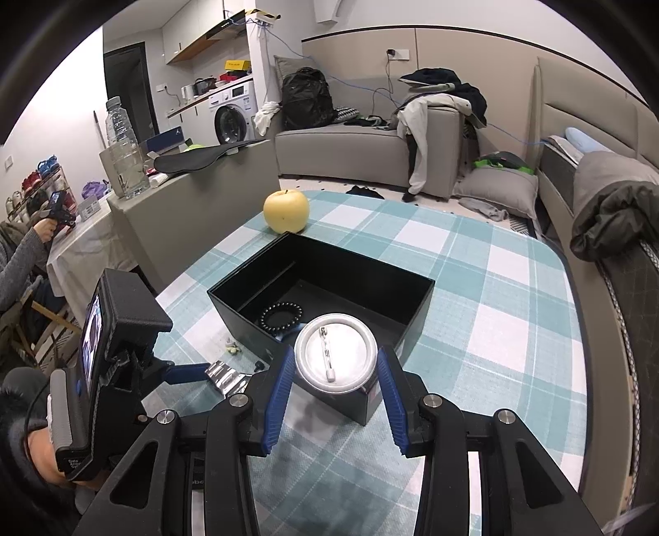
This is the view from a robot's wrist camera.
[request] Say which is more distant from the camera: point x=511, y=313 or point x=356, y=450.
[reply] point x=511, y=313
[request] Say whether point x=377, y=478 sits closer to the lens than point x=429, y=412 does.
[reply] no
[request] Quick sanity check: point x=183, y=248 more than 60 centimetres out from the camera?
[reply] no
[request] I'd like to know which is nearer the camera: point x=259, y=295 or point x=333, y=480.
[reply] point x=333, y=480
[request] Work out how far point x=377, y=478 is from point x=259, y=295. Give it in cm.
[reply] 21.8 centimetres
